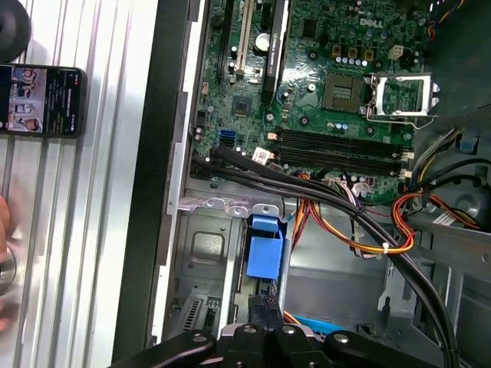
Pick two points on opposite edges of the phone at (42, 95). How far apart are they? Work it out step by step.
True size ~ 7.8 cm
Opposite edges: (40, 135), (44, 66)
Apparent size = sqrt((44 - 40)**2 + (135 - 66)**2) = 69 px
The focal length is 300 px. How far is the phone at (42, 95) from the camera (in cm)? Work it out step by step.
Depth = focal length * true size / apparent size = 300 * 7.8 / 69 = 33.9 cm
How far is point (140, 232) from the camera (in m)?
0.181
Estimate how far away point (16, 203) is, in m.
0.352
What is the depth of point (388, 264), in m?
0.297
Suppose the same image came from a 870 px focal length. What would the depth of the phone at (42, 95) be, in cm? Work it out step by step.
Depth = focal length * true size / apparent size = 870 * 7.8 / 69 = 98.3 cm
